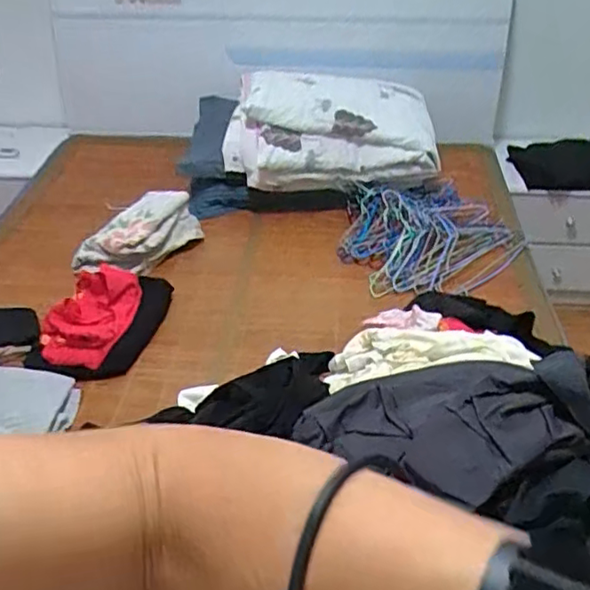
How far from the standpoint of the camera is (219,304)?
1445 millimetres

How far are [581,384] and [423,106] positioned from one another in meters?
1.495

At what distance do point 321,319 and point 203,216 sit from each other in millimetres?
573

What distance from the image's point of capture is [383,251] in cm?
162.9

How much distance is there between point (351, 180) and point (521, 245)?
497 mm

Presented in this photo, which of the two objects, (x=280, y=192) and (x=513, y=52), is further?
(x=513, y=52)

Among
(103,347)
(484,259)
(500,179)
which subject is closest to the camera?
(103,347)

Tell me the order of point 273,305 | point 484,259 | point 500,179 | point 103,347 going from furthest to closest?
1. point 500,179
2. point 484,259
3. point 273,305
4. point 103,347

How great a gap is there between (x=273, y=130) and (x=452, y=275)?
0.646m

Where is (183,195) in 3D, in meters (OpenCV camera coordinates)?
(-0.303, -0.272, 1.684)

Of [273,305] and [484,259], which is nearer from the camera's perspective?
[273,305]

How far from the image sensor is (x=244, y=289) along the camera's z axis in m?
1.517

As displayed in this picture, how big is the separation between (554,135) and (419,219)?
1003 mm

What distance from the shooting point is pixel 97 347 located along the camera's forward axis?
1.247 m

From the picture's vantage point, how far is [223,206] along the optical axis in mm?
1811

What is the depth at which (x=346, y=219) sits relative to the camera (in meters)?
1.758

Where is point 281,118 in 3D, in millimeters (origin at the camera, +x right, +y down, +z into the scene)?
(-38, -483, 1694)

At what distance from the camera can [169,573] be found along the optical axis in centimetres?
23.2

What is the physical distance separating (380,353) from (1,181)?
1.427 metres

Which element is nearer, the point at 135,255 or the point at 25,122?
the point at 135,255

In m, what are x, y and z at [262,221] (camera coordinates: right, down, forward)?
(-0.094, -0.213, 1.796)

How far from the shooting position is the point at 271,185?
5.763 feet

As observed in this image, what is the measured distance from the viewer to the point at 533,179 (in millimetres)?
2286
